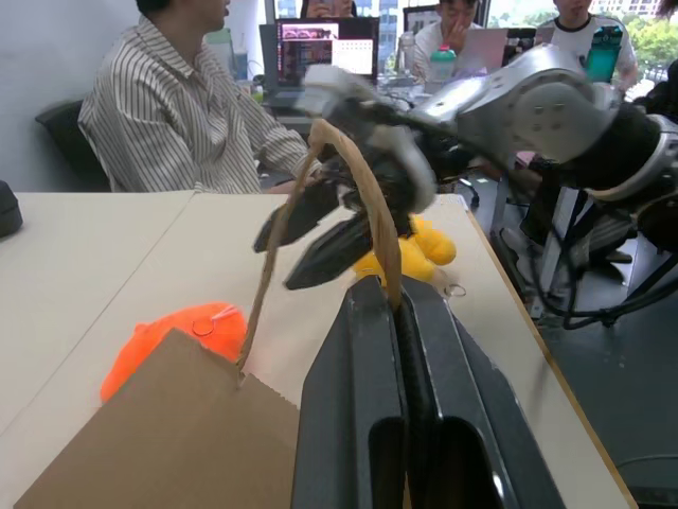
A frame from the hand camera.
What's the depth of the point at <195, 145> in this frame? Give it in cm. A rough figure will do. Don't use digits. Answer: one hundred two centimetres
What's the depth of the seated person at <175, 100> in this frame? Give it in cm. A rough figure will do. Don't use digits. Answer: ninety-five centimetres
What's the depth of the point at <167, 101> in this frame? Give it in cm. A rough figure will do. Don't use digits. Answer: ninety-three centimetres
What's the depth of the point at <380, 363> in this frame? Give it in cm. A rough figure will do. Don't use digits. Answer: six centimetres
What's the depth of the point at <153, 24> in this frame? Give it in cm. A rough figure will do. Don't use digits. Answer: ninety-two centimetres
